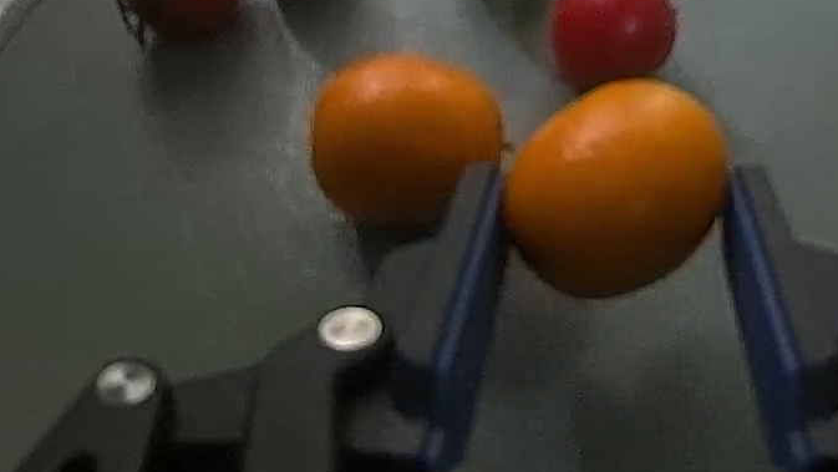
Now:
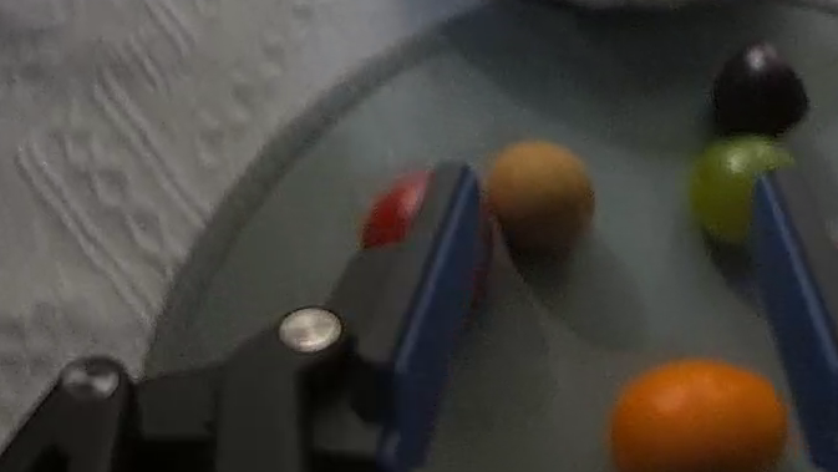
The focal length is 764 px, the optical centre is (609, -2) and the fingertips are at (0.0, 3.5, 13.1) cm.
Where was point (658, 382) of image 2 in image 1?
[363, 73]
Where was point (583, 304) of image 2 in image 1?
[334, 30]
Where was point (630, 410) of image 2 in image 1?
[334, 105]
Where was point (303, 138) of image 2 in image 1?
out of view
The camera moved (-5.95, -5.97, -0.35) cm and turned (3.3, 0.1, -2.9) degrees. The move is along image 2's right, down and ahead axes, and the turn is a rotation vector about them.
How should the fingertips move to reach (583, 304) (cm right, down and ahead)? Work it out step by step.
Match in image 1: (334, 30)
Lens distortion: large, but it mostly cancels out here
With the camera's turn undone = (334, 30) rotated by (-3.3, -0.1, 2.9) degrees = (329, 60)
Disparity in x = 329 − 583 = -254 px
Pixels from centre = 329 − 609 = -280 px
Depth = (focal length × move right − pixels from centre × move ahead) ÷ disparity = (764 × (-5.95) − (-280) × (-0.35)) ÷ (-254) = (-4545.8 − 98) ÷ (-254) = -4643.8 ÷ (-254) = 18.3 cm
Right of the camera ≈ -0.7 cm
Down from the camera ≈ 7.8 cm
Offset = (right, down, depth) − fingertips = (-0.7, 7.8, 18.3) − (0.0, 3.5, 13.1) = (-0.7, 4.3, 5.2) cm
Between the fingers? no
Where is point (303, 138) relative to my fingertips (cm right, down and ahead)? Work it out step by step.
Match in image 1: out of view, so can't triangulate
Estimated depth ≈ 19.4 cm
Right of the camera ≈ -8.4 cm
Down from the camera ≈ 3.8 cm
Offset = (right, down, depth) − fingertips = (-8.4, 3.8, 19.4) − (0.0, 3.5, 13.1) = (-8.4, 0.3, 6.3) cm
Between the fingers? no
